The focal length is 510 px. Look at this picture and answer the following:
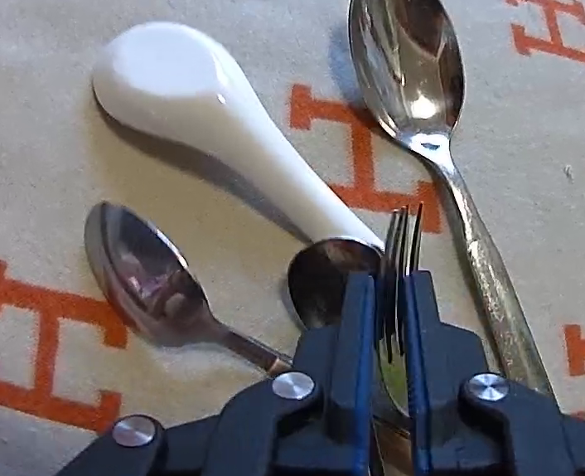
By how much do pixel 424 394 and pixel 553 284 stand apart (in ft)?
0.290

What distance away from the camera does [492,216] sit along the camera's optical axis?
152 mm

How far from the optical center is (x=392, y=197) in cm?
15.0

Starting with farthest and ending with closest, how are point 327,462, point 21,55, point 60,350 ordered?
point 21,55, point 60,350, point 327,462

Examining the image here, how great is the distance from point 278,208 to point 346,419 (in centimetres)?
7.4

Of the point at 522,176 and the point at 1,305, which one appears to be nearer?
the point at 1,305

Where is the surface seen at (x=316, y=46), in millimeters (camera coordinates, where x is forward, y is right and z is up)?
(165, 7, 65)

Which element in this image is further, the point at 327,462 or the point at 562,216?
the point at 562,216

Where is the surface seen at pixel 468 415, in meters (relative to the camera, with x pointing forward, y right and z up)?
(0.077, 0.028, -0.030)

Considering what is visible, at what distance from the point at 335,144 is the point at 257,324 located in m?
0.059

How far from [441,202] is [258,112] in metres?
0.062

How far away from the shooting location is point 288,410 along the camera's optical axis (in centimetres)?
7.9

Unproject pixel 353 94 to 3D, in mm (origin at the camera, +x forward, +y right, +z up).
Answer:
(160, 19, 47)

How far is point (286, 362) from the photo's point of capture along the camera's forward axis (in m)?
0.130

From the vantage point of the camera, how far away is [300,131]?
154mm

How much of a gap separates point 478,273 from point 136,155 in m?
0.107

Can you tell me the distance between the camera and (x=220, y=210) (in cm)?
14.4

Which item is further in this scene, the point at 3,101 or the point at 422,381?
the point at 3,101

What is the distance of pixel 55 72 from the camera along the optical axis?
0.496 feet

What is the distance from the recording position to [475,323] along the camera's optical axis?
141 millimetres

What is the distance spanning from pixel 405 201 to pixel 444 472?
95 mm

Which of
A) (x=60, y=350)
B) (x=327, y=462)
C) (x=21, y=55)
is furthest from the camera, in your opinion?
(x=21, y=55)

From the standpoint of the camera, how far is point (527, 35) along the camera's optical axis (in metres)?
0.178
